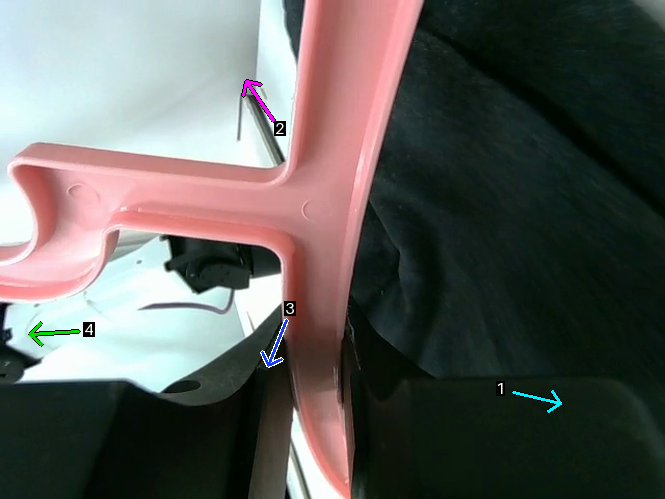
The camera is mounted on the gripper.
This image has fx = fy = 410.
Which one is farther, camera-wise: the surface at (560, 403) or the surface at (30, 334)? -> surface at (30, 334)
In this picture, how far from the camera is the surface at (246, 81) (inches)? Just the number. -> 25.9
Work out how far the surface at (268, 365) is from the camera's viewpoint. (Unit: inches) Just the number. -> 3.4
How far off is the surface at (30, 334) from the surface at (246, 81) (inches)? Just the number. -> 18.3
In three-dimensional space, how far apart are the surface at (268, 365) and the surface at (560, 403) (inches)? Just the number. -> 2.5
